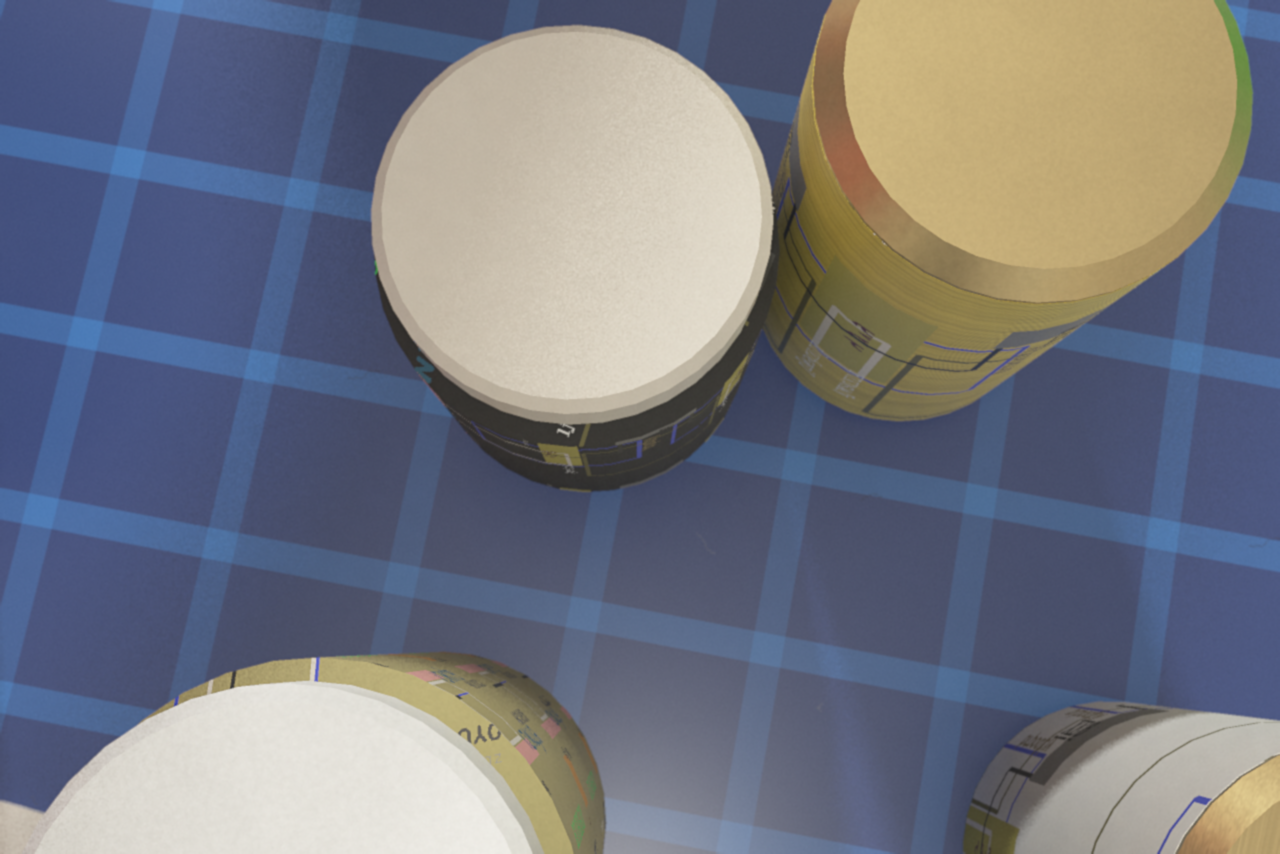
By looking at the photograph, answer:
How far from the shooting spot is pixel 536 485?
0.324m

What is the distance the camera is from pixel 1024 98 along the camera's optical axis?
8.27 inches

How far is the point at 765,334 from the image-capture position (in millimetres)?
325

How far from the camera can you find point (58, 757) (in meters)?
0.315

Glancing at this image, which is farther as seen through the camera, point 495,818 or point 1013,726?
point 1013,726

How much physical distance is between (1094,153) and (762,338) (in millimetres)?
128

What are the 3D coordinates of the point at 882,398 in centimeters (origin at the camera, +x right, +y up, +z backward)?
(5.1, 0.6, -29.8)

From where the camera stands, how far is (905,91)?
21.0 centimetres

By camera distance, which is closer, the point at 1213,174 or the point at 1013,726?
the point at 1213,174

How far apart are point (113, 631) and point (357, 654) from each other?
0.180 ft

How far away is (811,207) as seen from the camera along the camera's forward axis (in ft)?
0.768

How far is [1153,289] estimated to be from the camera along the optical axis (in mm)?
331

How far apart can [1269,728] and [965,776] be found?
0.101 meters

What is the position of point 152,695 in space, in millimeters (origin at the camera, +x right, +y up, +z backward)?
(-108, -60, -317)

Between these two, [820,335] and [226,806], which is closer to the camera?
[226,806]

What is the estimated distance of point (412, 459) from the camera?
12.79 inches

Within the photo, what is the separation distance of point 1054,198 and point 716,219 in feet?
0.173
